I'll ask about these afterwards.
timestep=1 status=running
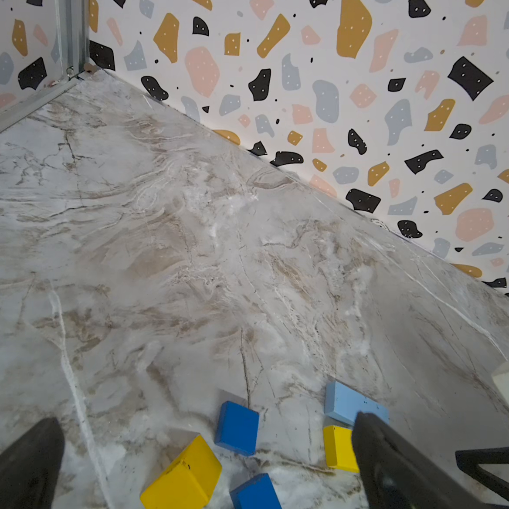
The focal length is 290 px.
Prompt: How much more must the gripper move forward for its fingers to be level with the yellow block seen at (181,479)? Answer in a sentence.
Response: Looking down the gripper's axis, the fingertips are behind the yellow block seen at (181,479) by 2.2 inches.

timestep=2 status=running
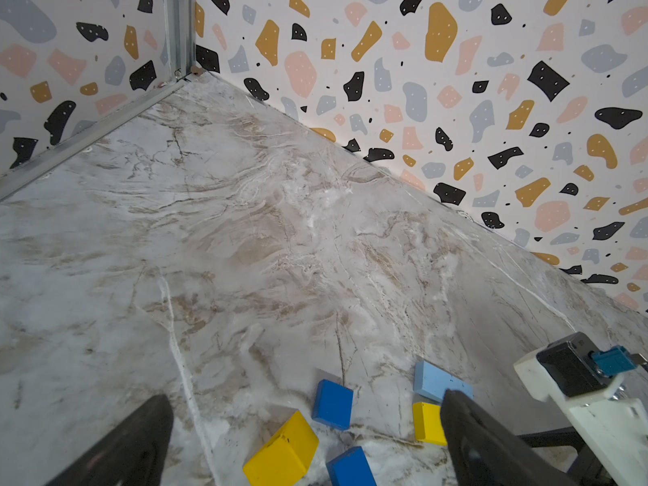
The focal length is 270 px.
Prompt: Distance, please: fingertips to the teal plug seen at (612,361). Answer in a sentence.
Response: The teal plug seen at (612,361) sits 9.2 inches from the gripper's fingertips.

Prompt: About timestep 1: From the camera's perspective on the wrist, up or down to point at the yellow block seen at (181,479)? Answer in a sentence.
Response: To aim directly at the yellow block seen at (181,479), the end effector must shift, in its own camera frame, down.

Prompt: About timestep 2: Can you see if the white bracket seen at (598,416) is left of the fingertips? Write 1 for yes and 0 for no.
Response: 0

